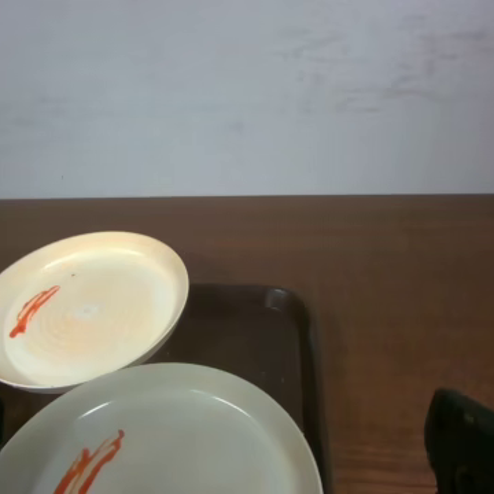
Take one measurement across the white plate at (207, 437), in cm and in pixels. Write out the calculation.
Real size ≈ 17.0 cm
Opposite edges: (21, 428), (297, 428)
Size in pixels = 297 - 21 = 276 px
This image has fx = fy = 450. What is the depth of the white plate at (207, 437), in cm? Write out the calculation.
Distance = focal length · real size / size in pixels = 450 · 17.0 / 276 = 27.7 cm
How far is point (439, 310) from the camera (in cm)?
38.0
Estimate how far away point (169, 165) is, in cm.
62.9
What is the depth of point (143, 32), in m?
0.548
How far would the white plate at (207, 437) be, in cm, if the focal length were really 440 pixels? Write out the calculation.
Distance = focal length · real size / size in pixels = 440 · 17.0 / 276 = 27.1 cm
